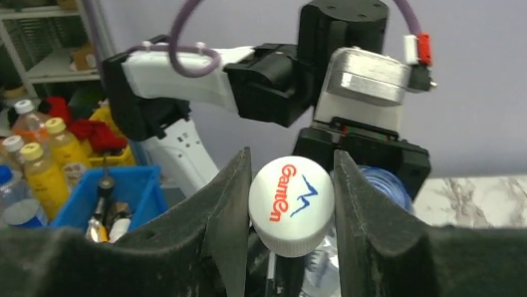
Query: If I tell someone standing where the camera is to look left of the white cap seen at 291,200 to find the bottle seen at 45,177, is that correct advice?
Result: Yes
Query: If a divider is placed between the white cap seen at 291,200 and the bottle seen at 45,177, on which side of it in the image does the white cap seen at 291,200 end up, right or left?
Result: Right
